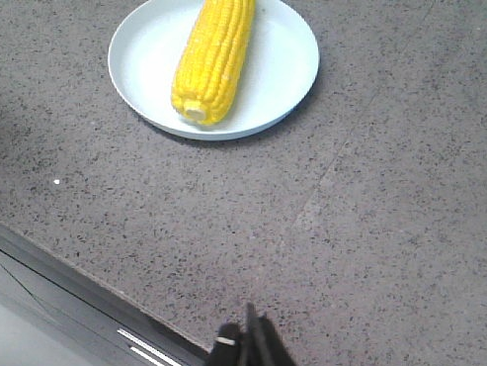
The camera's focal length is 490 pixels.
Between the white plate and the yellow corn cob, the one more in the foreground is the yellow corn cob.
